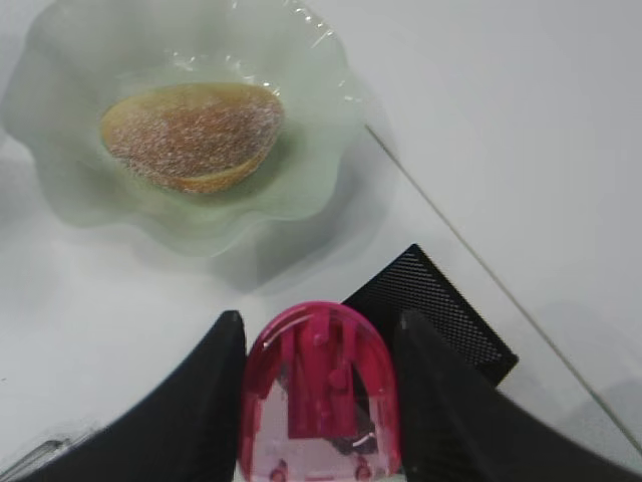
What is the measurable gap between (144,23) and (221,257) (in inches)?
7.04

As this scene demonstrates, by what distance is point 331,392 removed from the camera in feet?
0.36

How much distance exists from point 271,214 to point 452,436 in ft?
0.80

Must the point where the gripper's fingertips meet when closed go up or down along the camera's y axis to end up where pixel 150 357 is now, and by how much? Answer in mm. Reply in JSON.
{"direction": "down", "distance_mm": 55}

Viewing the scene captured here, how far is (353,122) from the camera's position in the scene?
339 millimetres

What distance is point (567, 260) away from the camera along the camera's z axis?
14.97 inches

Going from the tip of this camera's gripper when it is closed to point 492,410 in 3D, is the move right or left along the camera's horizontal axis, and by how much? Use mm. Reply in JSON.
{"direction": "right", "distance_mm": 27}

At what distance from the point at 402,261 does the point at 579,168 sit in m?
0.26

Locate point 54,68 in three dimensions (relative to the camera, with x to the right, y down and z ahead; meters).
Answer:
(-0.171, -0.098, 0.316)

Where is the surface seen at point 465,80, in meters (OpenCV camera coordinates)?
(0.126, -0.125, 0.437)

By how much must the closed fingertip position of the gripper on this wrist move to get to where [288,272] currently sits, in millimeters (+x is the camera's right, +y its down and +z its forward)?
(-22, 9, 212)

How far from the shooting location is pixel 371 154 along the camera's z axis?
388 mm

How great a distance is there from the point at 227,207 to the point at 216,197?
1.1 centimetres

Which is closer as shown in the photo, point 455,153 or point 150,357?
point 150,357

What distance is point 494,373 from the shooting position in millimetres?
228

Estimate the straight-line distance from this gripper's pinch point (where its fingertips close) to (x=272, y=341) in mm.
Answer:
14

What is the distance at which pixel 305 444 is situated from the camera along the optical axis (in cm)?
10.5

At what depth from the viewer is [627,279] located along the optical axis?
383mm

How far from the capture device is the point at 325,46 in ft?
1.17

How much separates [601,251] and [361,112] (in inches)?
8.72

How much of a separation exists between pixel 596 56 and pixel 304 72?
306mm

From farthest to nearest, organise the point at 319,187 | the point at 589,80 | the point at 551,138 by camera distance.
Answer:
1. the point at 589,80
2. the point at 551,138
3. the point at 319,187

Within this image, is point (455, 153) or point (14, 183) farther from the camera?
point (455, 153)

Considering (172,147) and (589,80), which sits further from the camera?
(589,80)

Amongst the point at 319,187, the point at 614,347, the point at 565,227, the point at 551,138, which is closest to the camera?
the point at 319,187

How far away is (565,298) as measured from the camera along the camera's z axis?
36.6cm

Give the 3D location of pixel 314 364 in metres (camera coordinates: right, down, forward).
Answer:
(-0.002, 0.032, 0.110)
